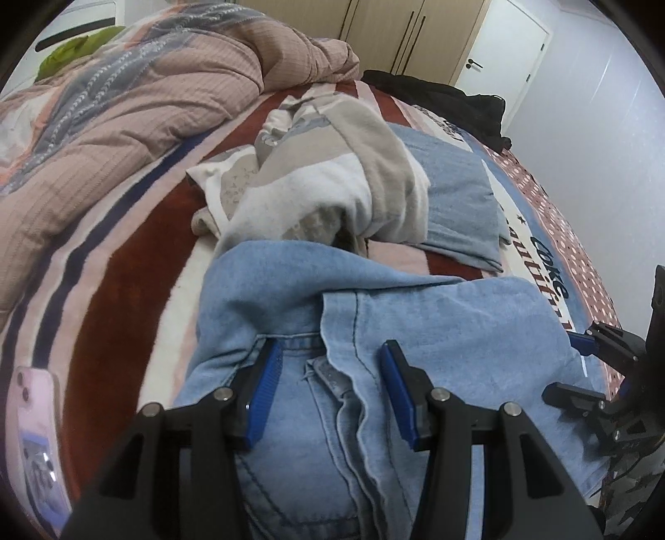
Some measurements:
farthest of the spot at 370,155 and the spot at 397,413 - the spot at 370,155
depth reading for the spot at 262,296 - 0.10 metres
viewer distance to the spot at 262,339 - 0.11 metres
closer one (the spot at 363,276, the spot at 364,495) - the spot at 364,495
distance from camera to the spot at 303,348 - 0.11 metres
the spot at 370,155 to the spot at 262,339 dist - 0.11 metres
